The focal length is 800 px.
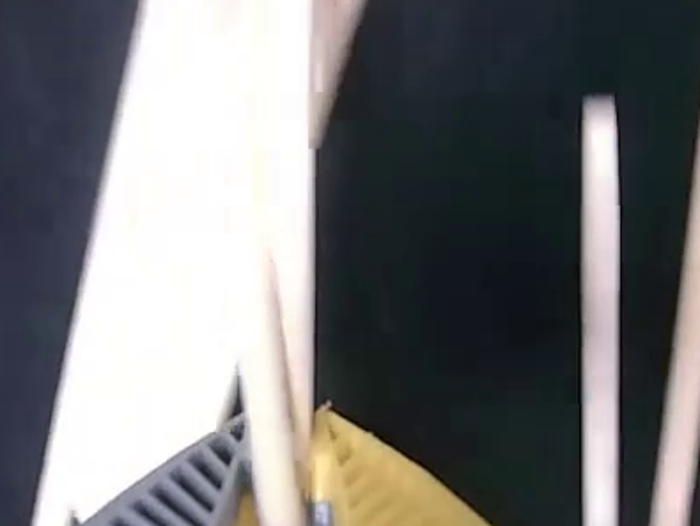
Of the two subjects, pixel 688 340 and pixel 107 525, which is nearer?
pixel 107 525

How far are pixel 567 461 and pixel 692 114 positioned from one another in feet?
0.204

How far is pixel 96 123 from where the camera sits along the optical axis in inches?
4.85

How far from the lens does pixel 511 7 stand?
11.9 centimetres

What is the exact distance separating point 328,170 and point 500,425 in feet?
0.180

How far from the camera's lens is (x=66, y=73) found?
121 millimetres

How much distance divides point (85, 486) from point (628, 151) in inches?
4.31

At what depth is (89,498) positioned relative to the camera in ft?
0.478

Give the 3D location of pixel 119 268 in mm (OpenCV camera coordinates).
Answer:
(-38, 1, 131)

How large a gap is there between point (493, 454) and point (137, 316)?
0.220ft

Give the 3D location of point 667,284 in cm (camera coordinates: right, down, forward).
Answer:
(5.2, 0.4, 13.4)

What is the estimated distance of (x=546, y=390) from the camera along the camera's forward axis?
14.0cm

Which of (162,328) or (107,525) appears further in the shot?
(162,328)

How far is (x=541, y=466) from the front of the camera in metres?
0.145

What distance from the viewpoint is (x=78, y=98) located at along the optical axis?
0.400 feet

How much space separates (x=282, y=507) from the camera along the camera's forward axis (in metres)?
0.116

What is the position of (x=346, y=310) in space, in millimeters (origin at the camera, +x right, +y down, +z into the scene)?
(-1, 8, 134)

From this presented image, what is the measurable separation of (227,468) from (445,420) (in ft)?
0.146

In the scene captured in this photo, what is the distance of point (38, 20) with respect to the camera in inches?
4.66
